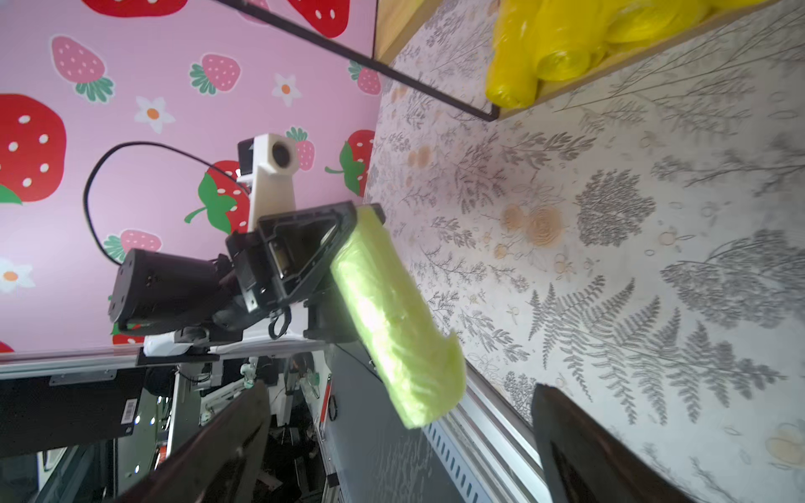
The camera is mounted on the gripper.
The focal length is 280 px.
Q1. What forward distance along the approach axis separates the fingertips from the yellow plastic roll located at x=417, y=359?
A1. 6.1 centimetres

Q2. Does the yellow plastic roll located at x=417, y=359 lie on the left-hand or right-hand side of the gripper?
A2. right

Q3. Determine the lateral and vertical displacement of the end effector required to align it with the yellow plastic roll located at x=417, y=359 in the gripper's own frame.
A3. right: 1.1 centimetres, down: 4.5 centimetres

